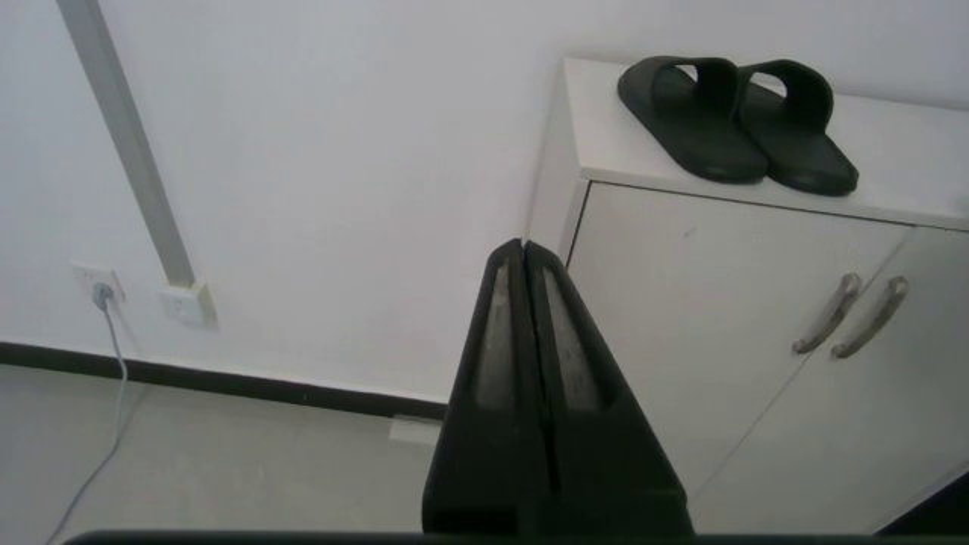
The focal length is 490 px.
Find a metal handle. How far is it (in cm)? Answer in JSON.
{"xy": [897, 292], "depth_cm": 41.7}
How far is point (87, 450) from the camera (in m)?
0.957
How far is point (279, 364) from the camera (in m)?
1.010
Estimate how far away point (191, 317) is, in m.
0.902
